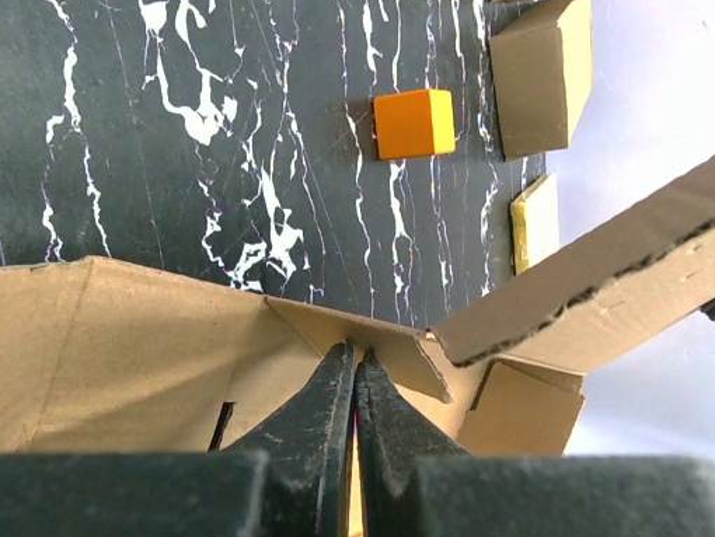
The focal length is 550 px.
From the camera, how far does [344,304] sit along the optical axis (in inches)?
9.26

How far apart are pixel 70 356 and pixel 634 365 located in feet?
2.239

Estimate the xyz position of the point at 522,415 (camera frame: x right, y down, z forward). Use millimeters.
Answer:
(81, 72, 265)

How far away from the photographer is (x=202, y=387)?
14.9cm

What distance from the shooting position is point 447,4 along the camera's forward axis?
345 mm

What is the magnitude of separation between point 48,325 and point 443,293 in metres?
0.257

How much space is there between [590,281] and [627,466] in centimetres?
7.7

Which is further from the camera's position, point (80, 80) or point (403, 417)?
point (80, 80)

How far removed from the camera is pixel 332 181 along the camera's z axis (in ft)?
0.746

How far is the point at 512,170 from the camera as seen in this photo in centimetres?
48.9

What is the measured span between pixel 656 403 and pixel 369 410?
68.1 centimetres

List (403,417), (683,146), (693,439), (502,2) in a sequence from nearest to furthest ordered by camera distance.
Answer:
(403,417), (502,2), (683,146), (693,439)

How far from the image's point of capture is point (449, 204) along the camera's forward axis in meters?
0.347

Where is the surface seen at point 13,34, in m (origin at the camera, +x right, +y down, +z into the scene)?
(-0.073, -0.049, 0.117)

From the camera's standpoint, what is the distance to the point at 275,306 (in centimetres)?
16.3

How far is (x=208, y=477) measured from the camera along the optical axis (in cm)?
3.2

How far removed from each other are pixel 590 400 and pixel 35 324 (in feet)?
2.314

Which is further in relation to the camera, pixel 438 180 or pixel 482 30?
pixel 482 30

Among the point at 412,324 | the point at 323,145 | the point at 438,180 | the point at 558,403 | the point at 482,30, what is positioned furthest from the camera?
the point at 482,30

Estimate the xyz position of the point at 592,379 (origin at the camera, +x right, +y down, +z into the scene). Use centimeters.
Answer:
(29.8, 14.0, 68.8)

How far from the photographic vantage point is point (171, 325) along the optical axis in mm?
135

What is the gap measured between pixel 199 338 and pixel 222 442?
0.118 feet

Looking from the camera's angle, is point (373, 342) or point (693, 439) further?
point (693, 439)
